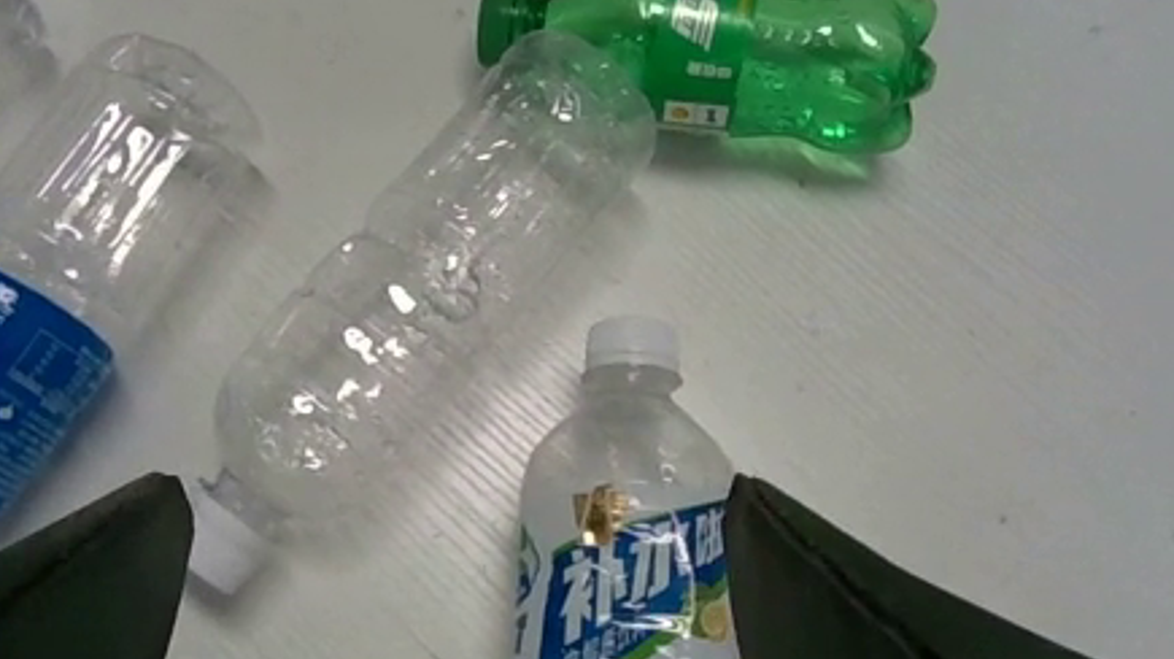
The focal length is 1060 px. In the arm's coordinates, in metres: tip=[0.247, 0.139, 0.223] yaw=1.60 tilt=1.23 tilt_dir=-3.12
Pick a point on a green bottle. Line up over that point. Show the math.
Green bottle: pixel (784, 66)
Where the gripper would land: (470, 653)
Gap right in the picture ≈ 0.105 m
Gap up in the picture ≈ 0.193 m
Picture right, in the arm's axes = (cos(yaw), sin(yaw)) = (cos(1.60), sin(1.60)) = (-0.029, 1.000)
Picture up, in the arm's axes = (-sin(yaw), cos(yaw)) = (-1.000, -0.029)
Move = gap right × picture right + gap up × picture up = 0.105 × (-0.029, 1.000) + 0.193 × (-1.000, -0.029) = (-0.196, 0.099) m
Target = tip + move = (0.247, 0.139) + (-0.196, 0.099) = (0.051, 0.238) m
Length of the move = √((-0.196)² + 0.099²) = 0.220 m
Lined up already (within 0.02 m)? 0.220 ≥ 0.02, so no
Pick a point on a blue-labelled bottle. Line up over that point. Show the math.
Blue-labelled bottle: pixel (4, 341)
Where the gripper would land: (470, 653)
Gap right in the picture ≈ -0.142 m
Gap up in the picture ≈ 0.084 m
Picture right, in the arm's axes = (cos(yaw), sin(yaw)) = (cos(1.60), sin(1.60)) = (-0.029, 1.000)
Picture up, in the arm's axes = (-sin(yaw), cos(yaw)) = (-1.000, -0.029)
Move = gap right × picture right + gap up × picture up = -0.142 × (-0.029, 1.000) + 0.084 × (-1.000, -0.029) = (-0.080, -0.144) m
Target = tip + move = (0.247, 0.139) + (-0.080, -0.144) = (0.167, -0.005) m
Length of the move = √((-0.080)² + (-0.144)²) = 0.165 m
Lined up already (within 0.02 m)? 0.165 ≥ 0.02, so no
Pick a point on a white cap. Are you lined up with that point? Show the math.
White cap: pixel (622, 341)
Where the gripper would land: (470, 653)
Gap right in the picture ≈ 0.047 m
Gap up in the picture ≈ 0.093 m
Picture right, in the arm's axes = (cos(yaw), sin(yaw)) = (cos(1.60), sin(1.60)) = (-0.029, 1.000)
Picture up, in the arm's axes = (-sin(yaw), cos(yaw)) = (-1.000, -0.029)
Move = gap right × picture right + gap up × picture up = 0.047 × (-0.029, 1.000) + 0.093 × (-1.000, -0.029) = (-0.094, 0.044) m
Target = tip + move = (0.247, 0.139) + (-0.094, 0.044) = (0.153, 0.183) m
Length of the move = √((-0.094)² + 0.044²) = 0.104 m
Lined up (within 0.02 m)? 0.104 ≥ 0.02, so no
